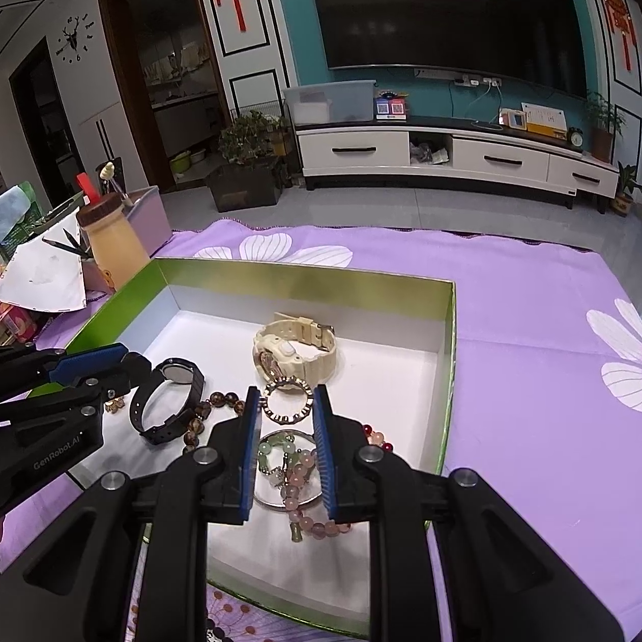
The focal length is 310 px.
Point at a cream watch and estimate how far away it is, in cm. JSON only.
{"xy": [278, 358], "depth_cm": 21.5}
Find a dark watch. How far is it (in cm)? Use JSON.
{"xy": [176, 370], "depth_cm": 24.4}
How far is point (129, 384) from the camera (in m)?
0.16
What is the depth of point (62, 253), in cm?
38.8
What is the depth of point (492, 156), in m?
1.24
